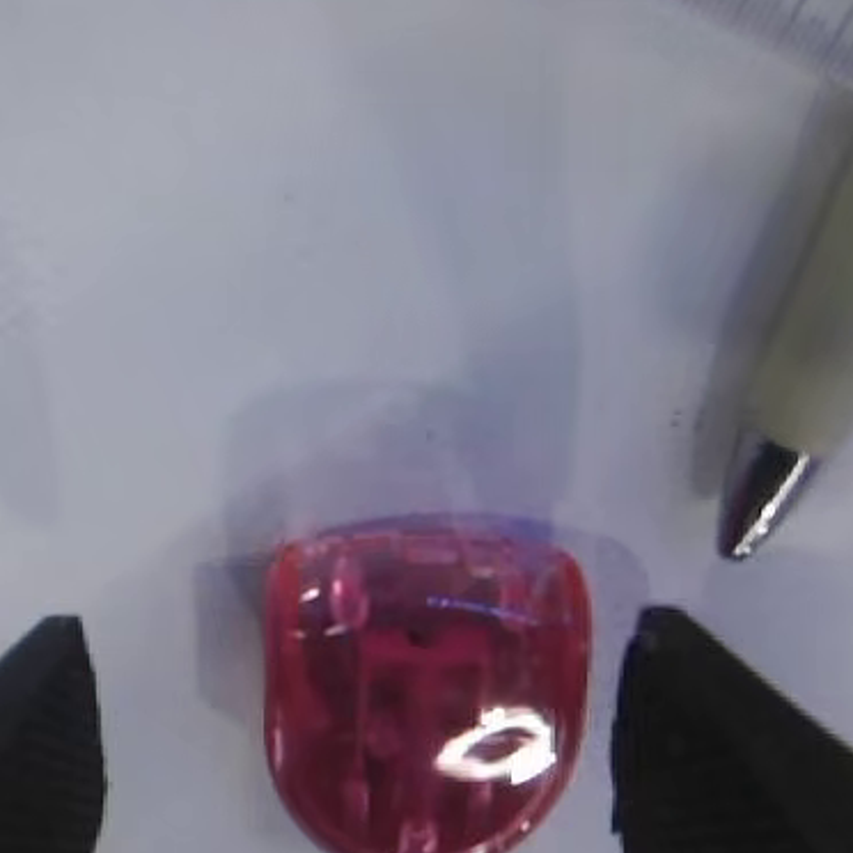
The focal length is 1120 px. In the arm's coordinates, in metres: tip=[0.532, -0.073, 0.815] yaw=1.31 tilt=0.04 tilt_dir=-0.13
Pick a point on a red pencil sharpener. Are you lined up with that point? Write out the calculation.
Red pencil sharpener: pixel (429, 693)
Going straight down, the gripper lands at: (350, 618)
Error right in the picture: about 0.008 m
Error up in the picture: about -0.008 m
Picture right, in the arm's axes = (cos(yaw), sin(yaw)) = (cos(1.31), sin(1.31)) = (0.258, 0.966)
Picture up, in the arm's axes = (-sin(yaw), cos(yaw)) = (-0.966, 0.258)
Move = error right * picture right + error up * picture up = 0.008 * (0.258, 0.966) + (-0.008) * (-0.966, 0.258) = (0.010, 0.006) m
Target = tip + move = (0.532, -0.073) + (0.010, 0.006) = (0.542, -0.067) m
Distance to move = sqrt(0.010^2 + 0.006^2) = 0.012 m
Lined up (within 0.02 m)? 0.012 < 0.02, so yes
